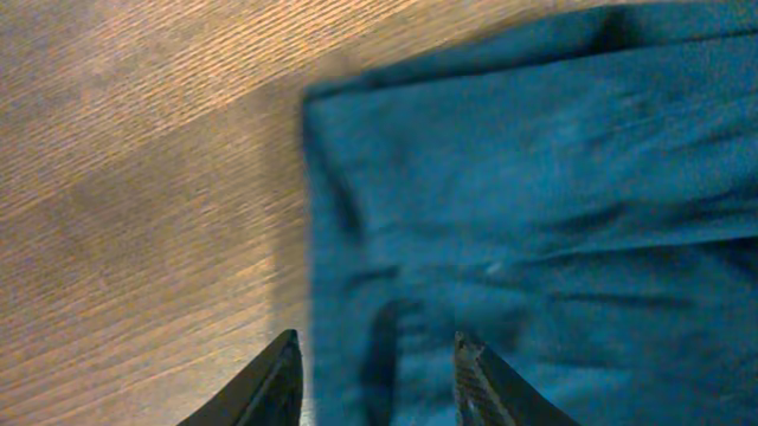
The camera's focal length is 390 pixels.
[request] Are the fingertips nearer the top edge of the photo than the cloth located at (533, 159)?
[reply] No
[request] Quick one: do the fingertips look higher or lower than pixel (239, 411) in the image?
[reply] Higher
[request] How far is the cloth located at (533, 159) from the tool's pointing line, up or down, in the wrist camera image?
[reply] Up: 19 millimeters
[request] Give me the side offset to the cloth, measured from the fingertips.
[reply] Right: 69 millimeters
